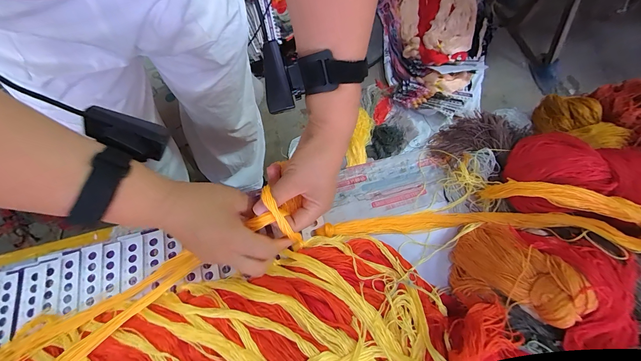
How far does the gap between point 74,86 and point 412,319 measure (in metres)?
0.528

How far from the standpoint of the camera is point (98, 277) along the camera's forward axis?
343mm

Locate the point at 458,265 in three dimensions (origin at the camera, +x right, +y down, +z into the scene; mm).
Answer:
(168, 103, 340)

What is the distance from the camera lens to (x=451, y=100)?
102.6 cm

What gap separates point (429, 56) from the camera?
1.023 m

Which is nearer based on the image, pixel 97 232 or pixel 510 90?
pixel 97 232

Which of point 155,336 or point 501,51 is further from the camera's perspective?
point 501,51

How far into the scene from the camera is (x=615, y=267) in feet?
0.849

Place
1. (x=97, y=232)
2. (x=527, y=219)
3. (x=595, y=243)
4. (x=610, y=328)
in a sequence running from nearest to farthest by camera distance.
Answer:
1. (x=610, y=328)
2. (x=595, y=243)
3. (x=527, y=219)
4. (x=97, y=232)

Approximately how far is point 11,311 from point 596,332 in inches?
24.56

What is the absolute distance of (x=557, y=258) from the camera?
0.266m

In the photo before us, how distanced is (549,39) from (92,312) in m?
1.525

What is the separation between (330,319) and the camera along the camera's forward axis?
292 millimetres

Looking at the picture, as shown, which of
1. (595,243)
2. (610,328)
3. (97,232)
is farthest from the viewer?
(97,232)

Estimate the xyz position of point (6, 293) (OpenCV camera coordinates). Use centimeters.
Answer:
(-38.2, 13.8, 34.0)

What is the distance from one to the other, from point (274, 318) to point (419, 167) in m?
0.272

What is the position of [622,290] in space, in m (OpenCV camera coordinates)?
(0.268, 0.098, 0.248)

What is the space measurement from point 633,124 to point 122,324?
0.643 m

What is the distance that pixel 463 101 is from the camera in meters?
1.025

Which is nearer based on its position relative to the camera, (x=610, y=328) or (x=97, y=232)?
(x=610, y=328)

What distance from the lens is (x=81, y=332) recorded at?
306 mm

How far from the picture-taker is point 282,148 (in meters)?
1.091

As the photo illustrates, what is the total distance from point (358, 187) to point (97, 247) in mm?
346
